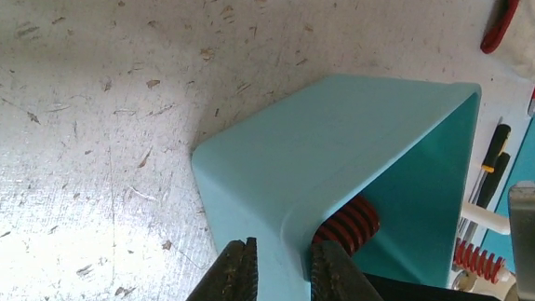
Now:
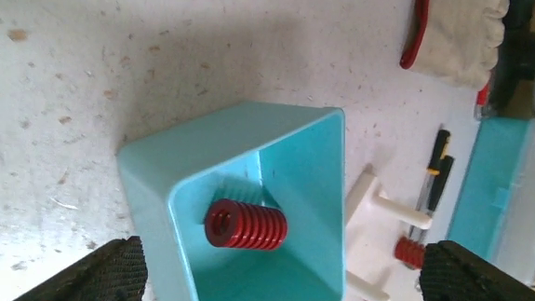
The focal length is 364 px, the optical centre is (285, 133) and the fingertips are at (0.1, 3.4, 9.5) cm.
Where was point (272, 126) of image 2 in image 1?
[406, 113]
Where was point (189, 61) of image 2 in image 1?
[293, 21]
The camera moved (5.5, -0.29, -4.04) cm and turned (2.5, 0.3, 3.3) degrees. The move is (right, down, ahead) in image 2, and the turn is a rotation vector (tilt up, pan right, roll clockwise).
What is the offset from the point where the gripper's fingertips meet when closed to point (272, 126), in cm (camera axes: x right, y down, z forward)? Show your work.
Match in image 1: (406, 113)
Lens distortion: small
With the camera's turn undone = (406, 113) rotated by (-2.5, -0.3, -3.3) degrees = (403, 122)
Shift in x = 403 - 272 = 131 px
Pixels from centre = 403 - 285 = 118 px
Depth = (focal length * move right - pixels from centre * move ahead) / shift = (364 * 5.5 - 118 * (-4.04)) / 131 = (2002 - (-476.72)) / 131 = 2478.72 / 131 = 18.9 cm
Right of the camera = (x - centre x) * depth / focal length = (272 - 285) * 18.9 / 364 = -0.7 cm
Down from the camera = (y - centre y) * depth / focal length = (126 - 133) * 18.9 / 364 = -0.4 cm
Offset = (right, down, depth) - fingertips = (-0.7, -0.4, 18.9) - (0.1, 3.4, 9.5) = (-0.8, -3.8, 9.4) cm
Is that point where the fingertips would close? no
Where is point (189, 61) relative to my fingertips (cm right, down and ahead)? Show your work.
Match in image 1: (293, 21)
Lens distortion: small
With the camera's turn undone = (293, 21) rotated by (-2.5, -0.3, -3.3) degrees = (285, 38)
Shift in x = 285 - 189 = 96 px
Pixels from centre = 285 - 285 = 0 px
Depth = (focal length * move right - pixels from centre * move ahead) / shift = (364 * 5.5 - 0 * (-4.04)) / 96 = (2002 - 0) / 96 = 2002 / 96 = 20.9 cm
Right of the camera = (x - centre x) * depth / focal length = (189 - 285) * 20.9 / 364 = -5.5 cm
Down from the camera = (y - centre y) * depth / focal length = (61 - 133) * 20.9 / 364 = -4.1 cm
Offset = (right, down, depth) - fingertips = (-5.5, -4.1, 20.9) - (0.1, 3.4, 9.5) = (-5.6, -7.5, 11.4) cm
Is that point where the fingertips would close? no
